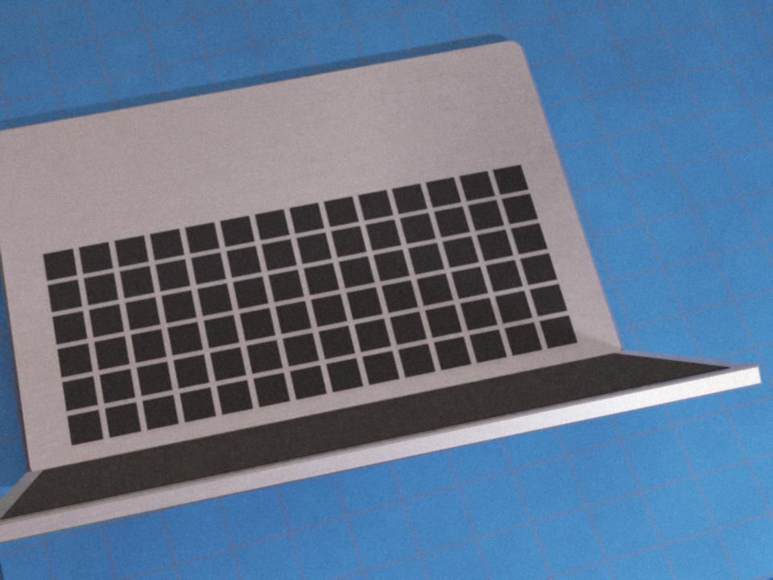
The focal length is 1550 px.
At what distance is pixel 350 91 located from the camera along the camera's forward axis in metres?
0.874

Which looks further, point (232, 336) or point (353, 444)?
point (232, 336)

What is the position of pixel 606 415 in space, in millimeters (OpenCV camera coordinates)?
(86, 49, 608)

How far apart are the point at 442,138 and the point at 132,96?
17.9 cm

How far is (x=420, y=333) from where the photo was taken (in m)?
0.804

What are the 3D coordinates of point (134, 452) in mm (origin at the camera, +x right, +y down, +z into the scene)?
(-123, 79, 756)

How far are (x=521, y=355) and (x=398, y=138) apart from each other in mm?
147

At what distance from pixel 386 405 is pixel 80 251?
0.195 m

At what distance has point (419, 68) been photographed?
88.3cm

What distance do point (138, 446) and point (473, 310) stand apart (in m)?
0.186

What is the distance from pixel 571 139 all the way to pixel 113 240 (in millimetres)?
262

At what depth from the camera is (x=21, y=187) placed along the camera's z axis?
840 millimetres

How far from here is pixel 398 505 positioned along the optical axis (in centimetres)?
77.4

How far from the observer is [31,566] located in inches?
29.72

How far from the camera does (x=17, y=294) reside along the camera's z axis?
81.0cm

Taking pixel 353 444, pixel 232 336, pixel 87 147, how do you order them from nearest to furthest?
pixel 353 444
pixel 232 336
pixel 87 147

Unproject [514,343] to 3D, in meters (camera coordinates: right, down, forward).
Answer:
(0.066, 0.028, 0.803)

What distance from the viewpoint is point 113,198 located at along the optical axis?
2.751 ft

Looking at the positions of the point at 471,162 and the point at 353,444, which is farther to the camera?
the point at 471,162

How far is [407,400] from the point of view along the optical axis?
74.9 cm

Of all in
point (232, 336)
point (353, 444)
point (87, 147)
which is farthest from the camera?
point (87, 147)

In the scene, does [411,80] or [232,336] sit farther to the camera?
[411,80]

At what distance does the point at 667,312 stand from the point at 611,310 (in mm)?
33
